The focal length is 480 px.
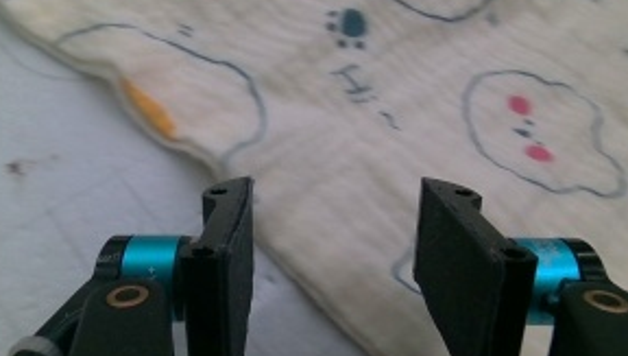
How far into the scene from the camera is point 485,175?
149mm

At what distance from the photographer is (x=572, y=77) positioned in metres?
0.183

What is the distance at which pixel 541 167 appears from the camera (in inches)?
6.08

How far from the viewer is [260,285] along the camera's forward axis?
0.384 feet

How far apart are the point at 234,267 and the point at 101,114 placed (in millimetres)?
89

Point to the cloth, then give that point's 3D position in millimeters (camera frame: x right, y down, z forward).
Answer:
(504, 97), at (67, -28, 171)

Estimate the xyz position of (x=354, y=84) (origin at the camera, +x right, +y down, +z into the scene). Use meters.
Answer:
(0.013, -0.032, 0.163)

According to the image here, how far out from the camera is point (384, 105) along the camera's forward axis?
0.160 metres

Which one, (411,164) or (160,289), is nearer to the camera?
(160,289)

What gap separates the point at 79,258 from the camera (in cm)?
11.3

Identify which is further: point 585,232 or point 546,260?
point 585,232

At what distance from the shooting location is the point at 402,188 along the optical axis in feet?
0.462

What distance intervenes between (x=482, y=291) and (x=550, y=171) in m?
0.096

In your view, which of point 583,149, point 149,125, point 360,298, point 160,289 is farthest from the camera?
point 583,149

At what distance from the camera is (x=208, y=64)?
158mm

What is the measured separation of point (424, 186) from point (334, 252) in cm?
3.6

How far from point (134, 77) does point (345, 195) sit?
77 millimetres

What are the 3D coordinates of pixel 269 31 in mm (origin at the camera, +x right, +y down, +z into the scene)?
(-16, -53, 173)
